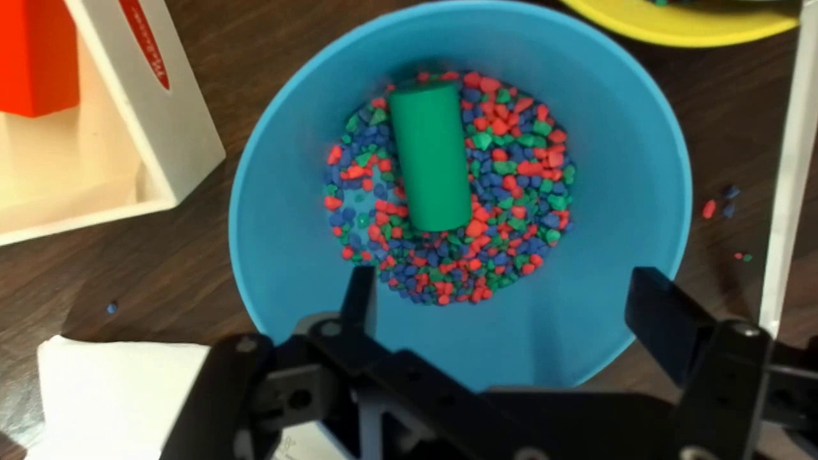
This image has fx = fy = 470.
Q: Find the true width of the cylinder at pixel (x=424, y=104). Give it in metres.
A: 0.028
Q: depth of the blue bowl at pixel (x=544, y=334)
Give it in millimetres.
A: 229
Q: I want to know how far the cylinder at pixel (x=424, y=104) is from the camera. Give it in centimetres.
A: 18.8
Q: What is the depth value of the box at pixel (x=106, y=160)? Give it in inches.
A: 8.6
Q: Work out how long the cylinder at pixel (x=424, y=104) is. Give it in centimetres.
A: 6.2
